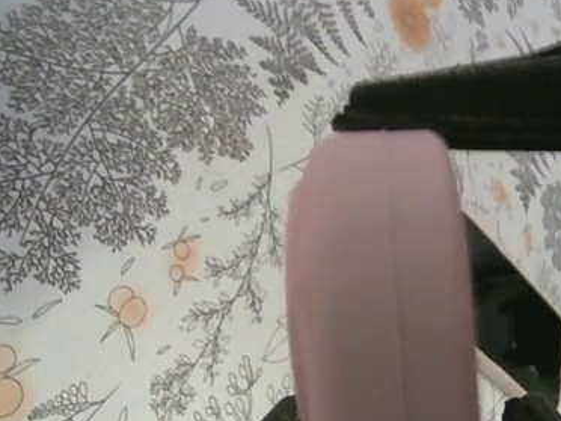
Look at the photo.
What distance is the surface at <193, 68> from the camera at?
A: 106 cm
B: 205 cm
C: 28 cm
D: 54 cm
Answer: C
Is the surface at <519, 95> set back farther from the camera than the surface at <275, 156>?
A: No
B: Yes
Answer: A
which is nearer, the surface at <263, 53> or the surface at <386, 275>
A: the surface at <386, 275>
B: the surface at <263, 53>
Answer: A
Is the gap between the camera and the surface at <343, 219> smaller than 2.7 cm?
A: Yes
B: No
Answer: B
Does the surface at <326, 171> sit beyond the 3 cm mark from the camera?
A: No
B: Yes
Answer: B
